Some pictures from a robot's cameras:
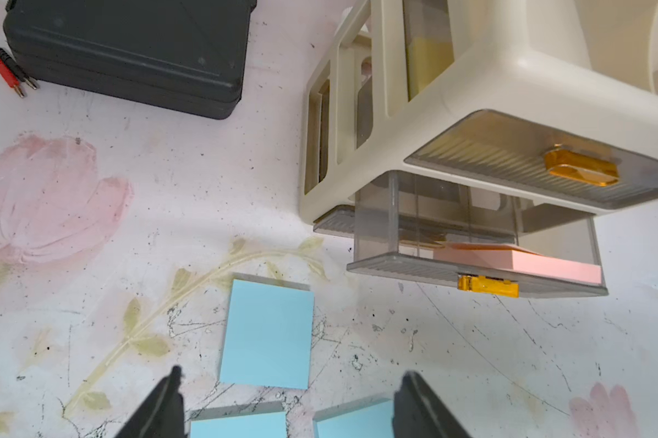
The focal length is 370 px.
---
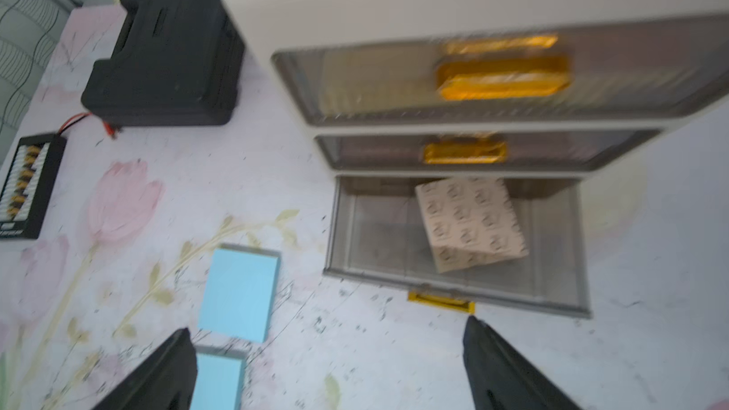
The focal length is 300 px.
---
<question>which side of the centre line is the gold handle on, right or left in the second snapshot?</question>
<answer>right</answer>
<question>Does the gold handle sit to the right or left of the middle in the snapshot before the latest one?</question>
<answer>right</answer>
